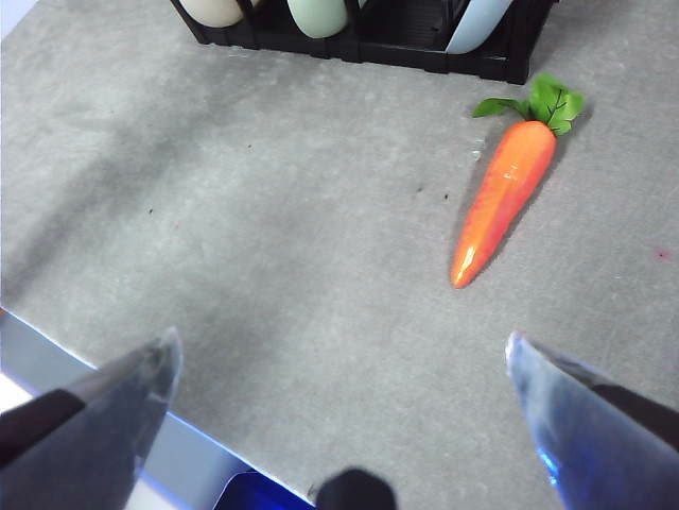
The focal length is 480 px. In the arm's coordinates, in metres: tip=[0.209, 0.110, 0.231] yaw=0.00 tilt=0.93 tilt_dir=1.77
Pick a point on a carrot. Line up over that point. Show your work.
Carrot: pixel (504, 203)
Going straight down, the gripper lands at: (426, 458)
Gap right in the image ≈ 0.074 m
Gap up in the image ≈ 0.168 m
Image right, in the arm's axes = (cos(yaw), sin(yaw)) = (cos(0.00), sin(0.00)) = (1.000, 0.000)
Image up, in the arm's axes = (-sin(yaw), cos(yaw)) = (0.000, 1.000)
Move = gap right * image right + gap up * image up = 0.074 * (1.000, 0.000) + 0.168 * (0.000, 1.000) = (0.074, 0.168) m
Target = tip + move = (0.209, 0.110) + (0.074, 0.168) = (0.283, 0.278) m
Length of the move = sqrt(0.074^2 + 0.168^2) = 0.184 m
Already lined up (within 0.02 m)? 0.184 >= 0.02, so no
